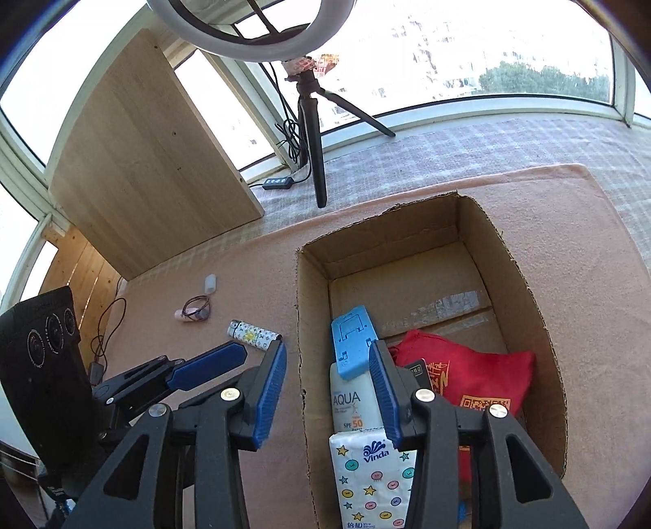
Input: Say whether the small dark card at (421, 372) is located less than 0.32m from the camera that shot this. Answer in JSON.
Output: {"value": true}
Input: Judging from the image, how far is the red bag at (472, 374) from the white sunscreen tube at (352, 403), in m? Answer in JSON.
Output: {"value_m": 0.087}
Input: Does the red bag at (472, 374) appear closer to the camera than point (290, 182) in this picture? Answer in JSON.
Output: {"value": true}
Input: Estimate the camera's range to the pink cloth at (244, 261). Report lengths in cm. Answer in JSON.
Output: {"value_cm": 37.1}
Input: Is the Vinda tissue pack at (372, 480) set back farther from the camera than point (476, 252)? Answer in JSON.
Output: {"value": false}
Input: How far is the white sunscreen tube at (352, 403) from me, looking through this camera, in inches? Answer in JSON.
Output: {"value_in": 6.6}
